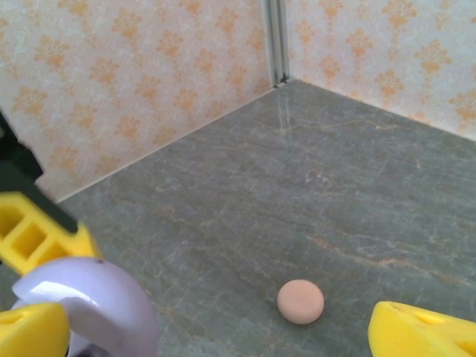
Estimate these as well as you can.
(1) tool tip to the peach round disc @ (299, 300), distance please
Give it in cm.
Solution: 30.1 cm.
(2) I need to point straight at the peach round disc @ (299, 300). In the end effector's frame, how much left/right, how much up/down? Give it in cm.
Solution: To line the gripper up with the peach round disc @ (299, 300) in its own frame, it should move 8.9 cm to the right and 19.7 cm down.
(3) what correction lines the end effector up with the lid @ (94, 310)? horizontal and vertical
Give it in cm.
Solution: It needs 3.4 cm to the left and 0.1 cm up.
